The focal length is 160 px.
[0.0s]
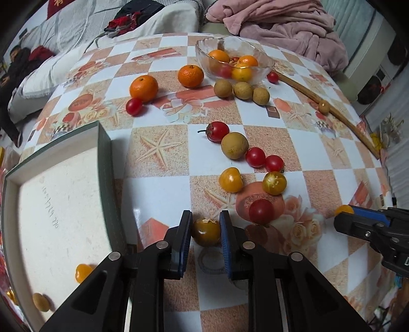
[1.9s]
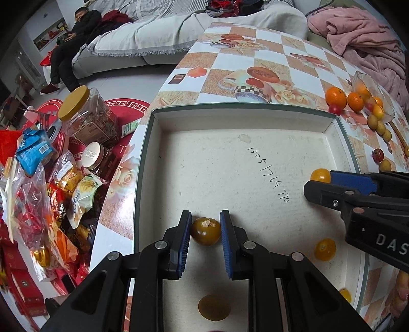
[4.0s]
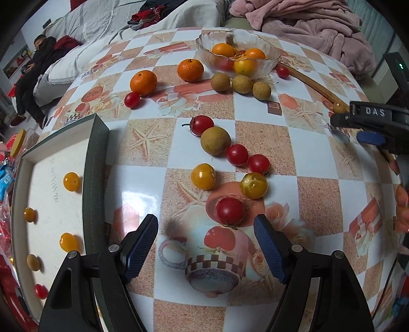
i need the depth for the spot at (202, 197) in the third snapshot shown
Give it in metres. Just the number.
0.139
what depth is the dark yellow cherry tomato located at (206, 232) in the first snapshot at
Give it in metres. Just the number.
0.108
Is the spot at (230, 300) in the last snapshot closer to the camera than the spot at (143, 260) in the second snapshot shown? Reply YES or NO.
NO
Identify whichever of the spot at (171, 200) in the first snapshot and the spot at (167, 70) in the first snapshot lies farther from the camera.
spot at (167, 70) in the first snapshot
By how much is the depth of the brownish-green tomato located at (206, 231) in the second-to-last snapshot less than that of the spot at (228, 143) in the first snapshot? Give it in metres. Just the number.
0.033
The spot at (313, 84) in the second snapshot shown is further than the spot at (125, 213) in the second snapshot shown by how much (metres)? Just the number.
0.053
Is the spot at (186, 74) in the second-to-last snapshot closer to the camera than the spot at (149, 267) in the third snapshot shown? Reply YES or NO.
NO
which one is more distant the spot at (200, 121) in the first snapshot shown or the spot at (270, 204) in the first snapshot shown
spot at (200, 121) in the first snapshot shown
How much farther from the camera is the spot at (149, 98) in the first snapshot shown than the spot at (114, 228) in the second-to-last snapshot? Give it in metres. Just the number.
0.038
